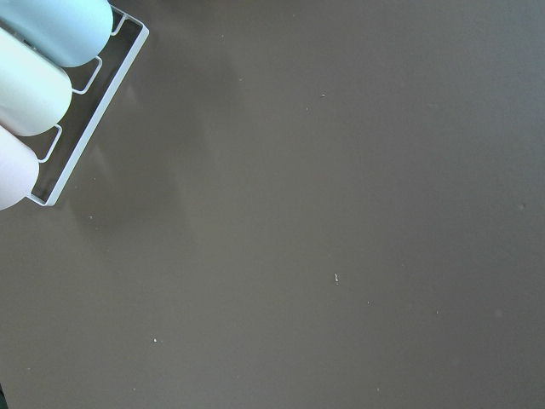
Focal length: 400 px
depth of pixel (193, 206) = 43.0 cm.
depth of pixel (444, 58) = 41.0 cm.
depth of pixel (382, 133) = 41.4 cm.
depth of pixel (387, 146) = 41.4 cm.
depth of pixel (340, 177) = 41.7 cm.
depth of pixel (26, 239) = 44.7 cm.
